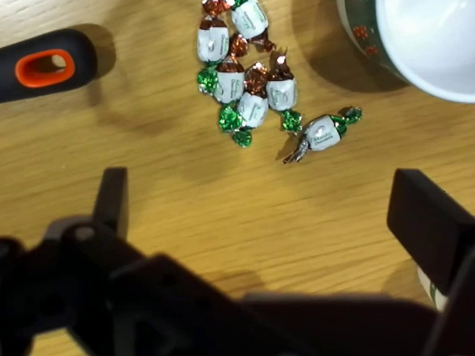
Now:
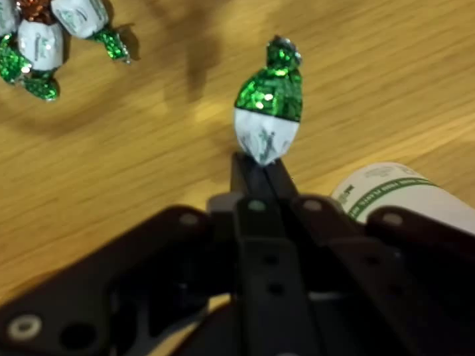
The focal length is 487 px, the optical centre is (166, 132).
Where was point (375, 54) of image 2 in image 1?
[473, 150]
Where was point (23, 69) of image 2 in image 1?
[239, 124]
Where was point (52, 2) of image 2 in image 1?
[268, 83]
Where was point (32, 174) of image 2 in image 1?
[215, 196]
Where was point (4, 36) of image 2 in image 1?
[233, 101]
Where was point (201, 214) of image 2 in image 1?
on the gripper
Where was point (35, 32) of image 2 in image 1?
[254, 102]
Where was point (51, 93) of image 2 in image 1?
[247, 142]
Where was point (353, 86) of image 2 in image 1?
[454, 170]
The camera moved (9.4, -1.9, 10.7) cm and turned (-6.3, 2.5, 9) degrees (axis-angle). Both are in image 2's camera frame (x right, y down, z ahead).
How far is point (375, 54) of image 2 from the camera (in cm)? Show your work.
Same point in image 1: (473, 150)
Lens distortion: small
Corrected for the turn = (473, 150) rotated by (6.3, -2.5, -9) degrees = (441, 51)
Shift in x = 441 − 375 = 66 px
Pixels from centre = 441 − 166 = 275 px
Depth = (focal length × move right − pixels from centre × move ahead) / shift = (487 × 9.4 − 275 × 10.7) / 66 = (4577.8 − 2942.5) / 66 = 1635.3 / 66 = 24.8 cm
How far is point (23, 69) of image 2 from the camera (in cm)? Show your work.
Same point in image 1: (239, 124)
Lens distortion: small
Corrected for the turn = (239, 124) rotated by (6.3, -2.5, -9) degrees = (212, 61)
Shift in x = 212 − 23 = 189 px
Pixels from centre = 212 − 166 = 46 px
Depth = (focal length × move right − pixels from centre × move ahead) / shift = (487 × 9.4 − 46 × 10.7) / 189 = (4577.8 − 492.2) / 189 = 4085.6 / 189 = 21.6 cm
